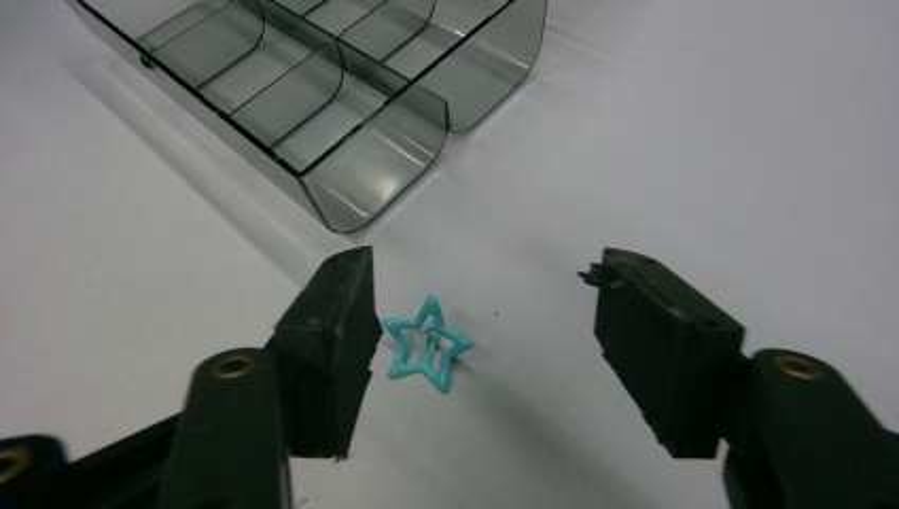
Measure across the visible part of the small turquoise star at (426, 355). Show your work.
Actual span ≈ 2.7 cm
Edge pixels: (397, 318), (450, 384)
Span in the image = √((450 - 397)² + (384 - 318)²) = 85 px
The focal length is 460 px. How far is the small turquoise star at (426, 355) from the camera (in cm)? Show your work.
Depth = focal length × actual span / span in the image = 460 × 2.7 / 85 = 14.6 cm
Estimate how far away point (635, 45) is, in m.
0.21
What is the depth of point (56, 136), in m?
0.21
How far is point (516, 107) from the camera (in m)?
0.20
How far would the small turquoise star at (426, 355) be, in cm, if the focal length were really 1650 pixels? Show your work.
Depth = focal length × actual span / span in the image = 1650 × 2.7 / 85 = 52.4 cm
